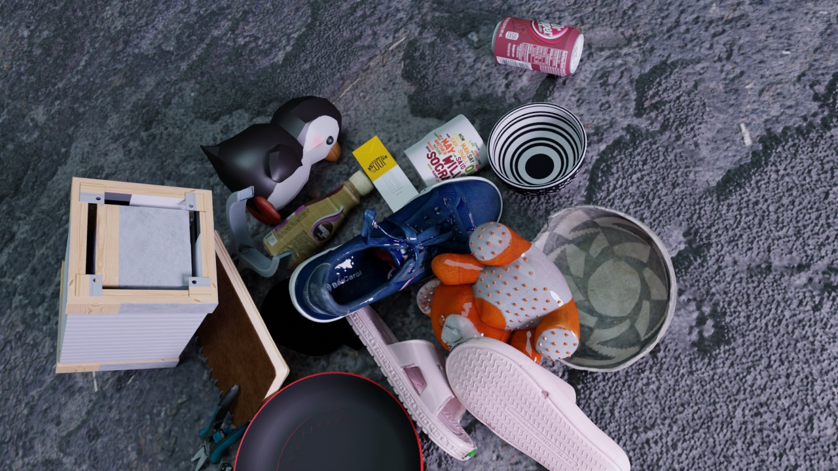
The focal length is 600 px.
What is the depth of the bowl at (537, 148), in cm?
76.3
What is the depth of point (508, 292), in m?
0.615
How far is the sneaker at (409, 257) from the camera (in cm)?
68.7
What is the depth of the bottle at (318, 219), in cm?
82.1
